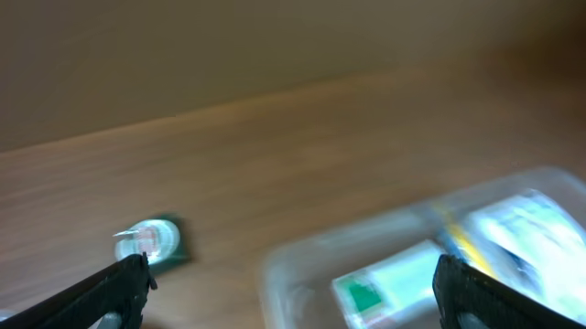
Q: Relative to my gripper, is the container at (312, 260) on the left or the right?
A: Right.
Q: How far should the end effector advance along its axis to be level with the container at (312, 260)?
A: 191 millimeters.
